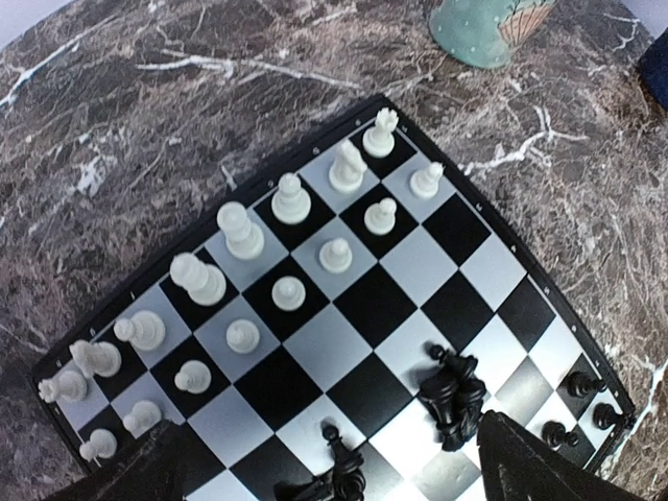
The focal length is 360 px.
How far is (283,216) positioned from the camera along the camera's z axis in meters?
0.18

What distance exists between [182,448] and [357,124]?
0.599 feet

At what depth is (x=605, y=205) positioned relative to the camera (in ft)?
0.72

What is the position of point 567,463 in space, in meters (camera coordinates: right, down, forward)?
(0.054, 0.047, 0.057)

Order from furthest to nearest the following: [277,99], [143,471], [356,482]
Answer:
1. [277,99]
2. [356,482]
3. [143,471]

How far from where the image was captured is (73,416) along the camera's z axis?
14.9 centimetres

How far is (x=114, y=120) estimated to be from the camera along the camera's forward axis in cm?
21.0

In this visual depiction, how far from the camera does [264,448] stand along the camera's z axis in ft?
0.51

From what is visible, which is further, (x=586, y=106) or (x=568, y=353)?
(x=586, y=106)

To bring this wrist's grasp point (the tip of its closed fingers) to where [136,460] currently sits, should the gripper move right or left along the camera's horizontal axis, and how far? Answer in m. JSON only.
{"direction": "left", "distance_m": 0.047}

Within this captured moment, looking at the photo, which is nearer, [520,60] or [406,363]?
[406,363]

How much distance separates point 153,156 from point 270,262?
109 millimetres

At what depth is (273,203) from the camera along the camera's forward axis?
178 mm

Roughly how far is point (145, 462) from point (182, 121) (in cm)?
20.5

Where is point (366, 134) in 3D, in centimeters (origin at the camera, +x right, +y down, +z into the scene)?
(2.3, -6.6, 19.2)

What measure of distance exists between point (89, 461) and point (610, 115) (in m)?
0.48

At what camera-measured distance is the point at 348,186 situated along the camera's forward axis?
0.598 feet

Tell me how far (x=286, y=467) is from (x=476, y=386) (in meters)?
0.10

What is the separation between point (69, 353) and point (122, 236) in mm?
76

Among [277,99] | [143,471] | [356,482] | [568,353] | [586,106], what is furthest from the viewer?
[586,106]

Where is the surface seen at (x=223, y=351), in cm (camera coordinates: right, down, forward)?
(-4.9, 4.8, 16.5)

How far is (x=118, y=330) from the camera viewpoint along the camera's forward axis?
0.442 ft

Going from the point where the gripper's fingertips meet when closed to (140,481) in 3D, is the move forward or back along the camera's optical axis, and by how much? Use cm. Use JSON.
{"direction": "back", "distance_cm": 2.8}

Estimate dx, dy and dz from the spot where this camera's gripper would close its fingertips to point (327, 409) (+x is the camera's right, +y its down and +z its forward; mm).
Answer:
(-1, 22, 69)

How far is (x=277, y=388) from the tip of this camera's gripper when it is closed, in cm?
7.5

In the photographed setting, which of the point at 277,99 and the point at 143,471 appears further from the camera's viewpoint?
the point at 277,99

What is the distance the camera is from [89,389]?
0.506ft
